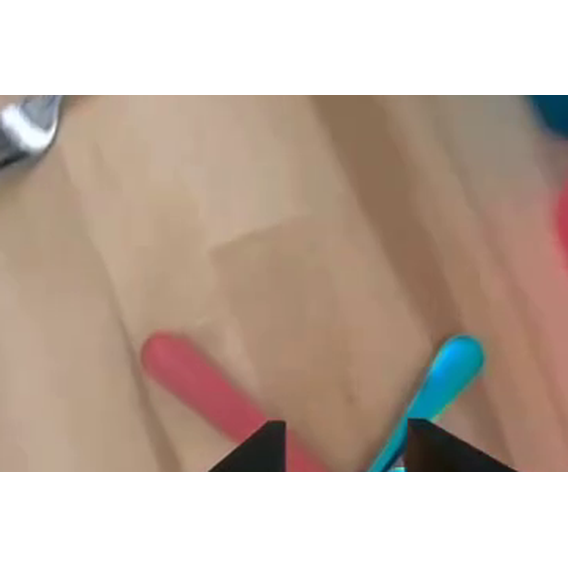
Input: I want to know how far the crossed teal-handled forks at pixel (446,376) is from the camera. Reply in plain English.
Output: 213 millimeters, roughly.
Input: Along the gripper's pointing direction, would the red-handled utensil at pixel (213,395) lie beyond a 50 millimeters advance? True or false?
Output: True
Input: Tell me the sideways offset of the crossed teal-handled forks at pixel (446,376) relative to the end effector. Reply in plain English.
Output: 49 millimeters right, approximately.
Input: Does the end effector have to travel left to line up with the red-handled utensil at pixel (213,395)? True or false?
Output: True
